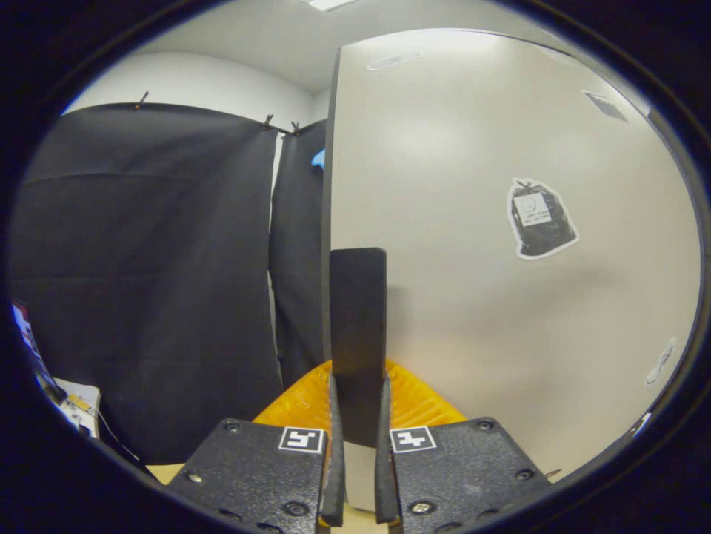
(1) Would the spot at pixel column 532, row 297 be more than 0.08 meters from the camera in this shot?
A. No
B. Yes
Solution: B
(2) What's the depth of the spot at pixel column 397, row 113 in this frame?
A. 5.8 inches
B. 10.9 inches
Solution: A
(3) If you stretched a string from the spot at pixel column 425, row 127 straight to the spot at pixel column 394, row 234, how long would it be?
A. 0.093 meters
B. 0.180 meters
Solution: A
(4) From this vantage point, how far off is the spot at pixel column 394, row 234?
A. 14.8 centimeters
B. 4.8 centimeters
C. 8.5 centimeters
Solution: A
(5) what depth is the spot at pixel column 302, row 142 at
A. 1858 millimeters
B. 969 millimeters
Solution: B
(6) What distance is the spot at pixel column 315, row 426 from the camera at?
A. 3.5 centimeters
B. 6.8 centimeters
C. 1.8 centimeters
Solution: B
